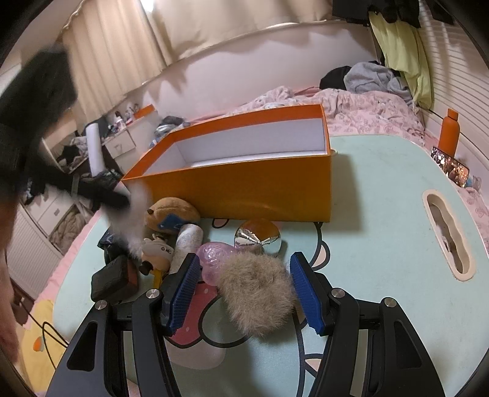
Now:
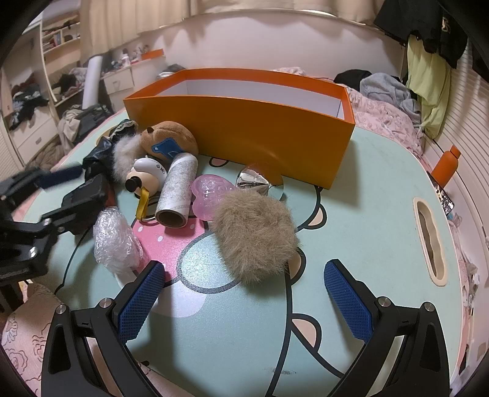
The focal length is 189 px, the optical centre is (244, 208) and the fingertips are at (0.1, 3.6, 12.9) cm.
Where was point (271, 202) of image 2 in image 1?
[265, 261]
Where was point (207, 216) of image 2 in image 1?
[214, 282]
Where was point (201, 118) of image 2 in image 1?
[192, 188]
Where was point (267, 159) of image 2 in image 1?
[262, 211]
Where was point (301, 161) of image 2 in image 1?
[294, 205]
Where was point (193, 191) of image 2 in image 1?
[199, 261]
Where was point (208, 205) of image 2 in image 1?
[214, 272]
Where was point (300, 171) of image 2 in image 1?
[296, 213]
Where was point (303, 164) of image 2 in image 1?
[296, 207]
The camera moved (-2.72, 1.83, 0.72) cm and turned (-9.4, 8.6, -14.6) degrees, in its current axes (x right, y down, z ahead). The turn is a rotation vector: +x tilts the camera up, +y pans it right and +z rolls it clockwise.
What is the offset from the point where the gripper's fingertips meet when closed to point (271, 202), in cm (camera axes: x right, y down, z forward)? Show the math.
Match in image 1: (265, 261)
Lens distortion: small
With the camera's turn undone = (265, 261) rotated by (9.4, -8.6, 14.6) degrees = (227, 229)
Parallax in x = 227 - 271 = -44 px
Pixels from centre = 227 - 244 = -17 px
Depth = (focal length · move right - pixels from centre · move ahead) / parallax = (189 · (-2.72) - (-17) · 0.72) / (-44) = (-514.08 - (-12.24)) / (-44) = -501.84 / (-44) = 11.4 cm
Right of the camera = (x - centre x) · depth / focal length = (271 - 244) · 11.4 / 189 = 1.6 cm
Down from the camera = (y - centre y) · depth / focal length = (202 - 208) · 11.4 / 189 = -0.4 cm
Offset = (right, down, depth) - fingertips = (1.6, -0.4, 11.4) - (0.1, 3.6, 12.9) = (1.5, -4.0, -1.5) cm
Is that point where the fingertips would close? no
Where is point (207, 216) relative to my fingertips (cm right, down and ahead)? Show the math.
Match in image 1: (214, 282)
Lens distortion: too large to triangulate
Estimated depth ≈ 12.9 cm
Right of the camera = (x - centre x) · depth / focal length = (207 - 244) · 12.9 / 189 = -2.5 cm
Down from the camera = (y - centre y) · depth / focal length = (216 - 208) · 12.9 / 189 = 0.5 cm
Offset = (right, down, depth) - fingertips = (-2.5, 0.5, 12.9) - (0.1, 3.6, 12.9) = (-2.6, -3.1, 0.0) cm
Is that point where the fingertips would close? no
